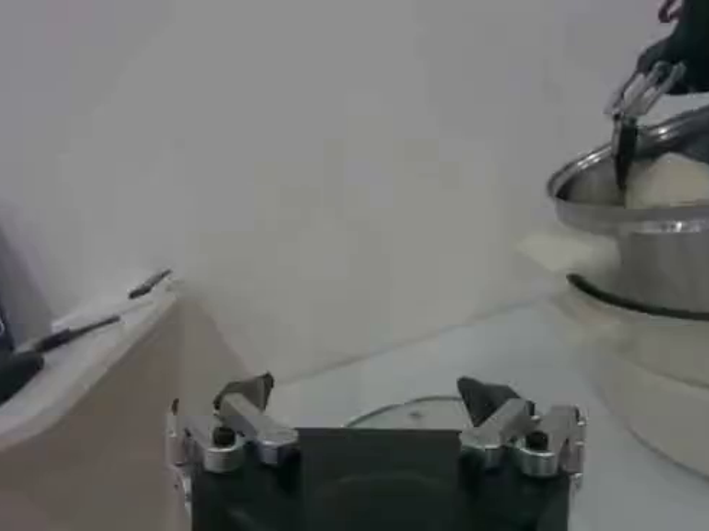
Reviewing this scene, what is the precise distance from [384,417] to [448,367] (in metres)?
0.11

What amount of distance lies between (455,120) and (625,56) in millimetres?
219

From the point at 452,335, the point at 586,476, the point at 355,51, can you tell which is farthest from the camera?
the point at 452,335

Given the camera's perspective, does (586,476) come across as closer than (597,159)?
Yes

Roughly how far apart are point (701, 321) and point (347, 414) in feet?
1.41

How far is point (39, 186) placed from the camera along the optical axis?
67.9 centimetres

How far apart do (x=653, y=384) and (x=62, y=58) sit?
0.77 meters

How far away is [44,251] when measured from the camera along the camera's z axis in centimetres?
70.5

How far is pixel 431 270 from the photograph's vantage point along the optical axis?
70.2 cm

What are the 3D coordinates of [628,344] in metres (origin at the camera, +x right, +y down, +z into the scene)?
(0.199, 0.057, 0.348)

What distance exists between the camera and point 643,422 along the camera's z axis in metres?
0.38

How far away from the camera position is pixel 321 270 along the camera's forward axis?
2.320 ft

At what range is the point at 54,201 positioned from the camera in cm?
68.4

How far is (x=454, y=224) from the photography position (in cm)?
67.9

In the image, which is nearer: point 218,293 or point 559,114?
point 559,114

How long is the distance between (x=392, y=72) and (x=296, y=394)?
1.572 ft

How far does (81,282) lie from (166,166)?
23.1 cm

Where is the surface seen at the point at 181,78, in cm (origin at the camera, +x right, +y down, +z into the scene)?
(-23.3, -25.1, 63.2)

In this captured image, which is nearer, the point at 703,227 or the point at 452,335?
the point at 703,227

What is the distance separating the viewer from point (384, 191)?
669mm

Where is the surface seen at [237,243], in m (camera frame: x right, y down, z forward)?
(-0.173, -0.033, 0.698)

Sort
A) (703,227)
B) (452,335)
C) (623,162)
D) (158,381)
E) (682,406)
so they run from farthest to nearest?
(158,381) → (452,335) → (623,162) → (682,406) → (703,227)

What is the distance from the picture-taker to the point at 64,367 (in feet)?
1.66
